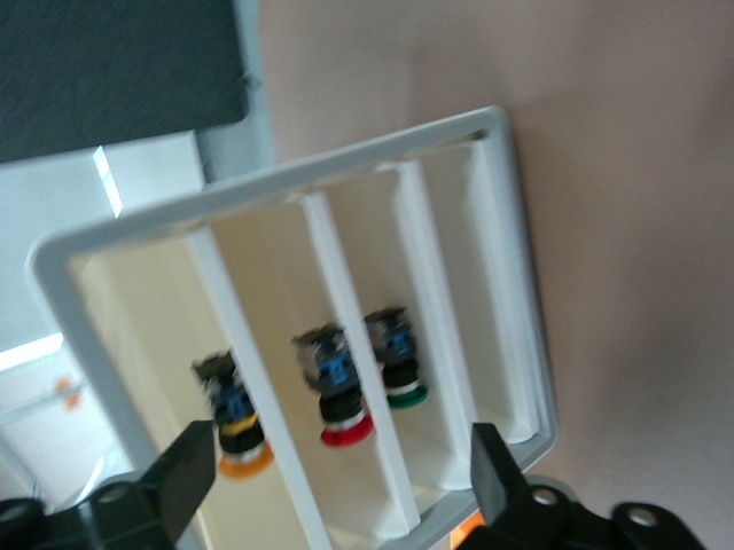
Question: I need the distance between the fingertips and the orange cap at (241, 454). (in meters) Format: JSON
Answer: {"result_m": 0.14}

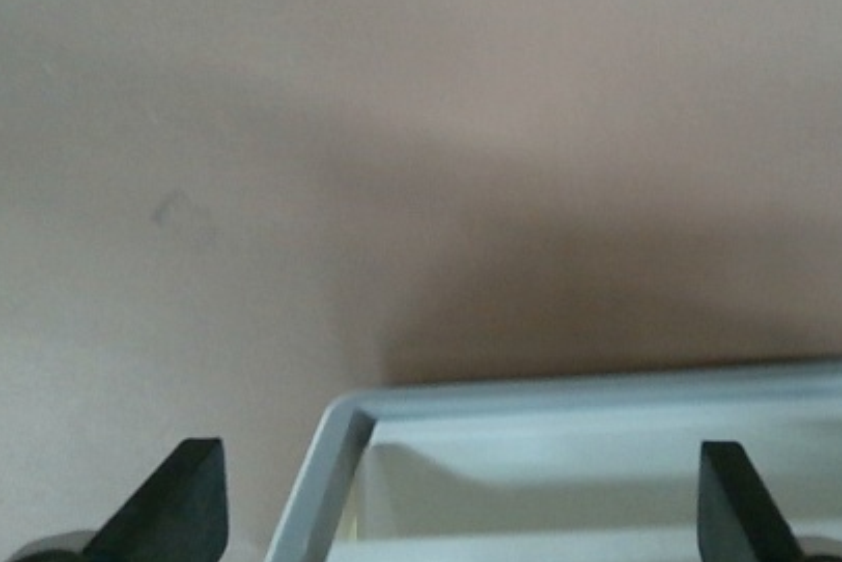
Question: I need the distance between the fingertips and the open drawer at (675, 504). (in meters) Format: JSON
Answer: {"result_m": 0.19}

